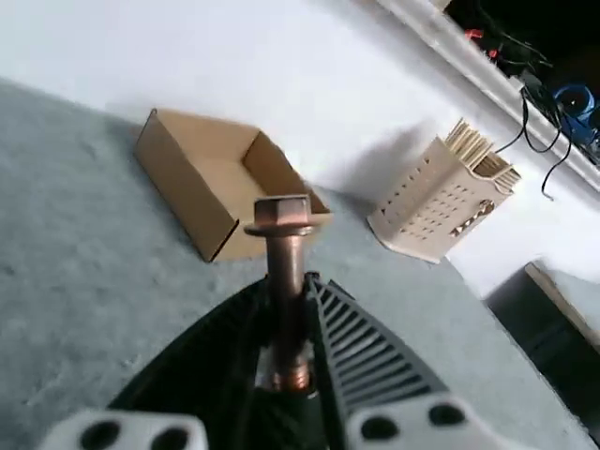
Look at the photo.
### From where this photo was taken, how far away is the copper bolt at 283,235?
4.2in

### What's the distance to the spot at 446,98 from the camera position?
24.1in

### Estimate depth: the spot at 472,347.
21.4in

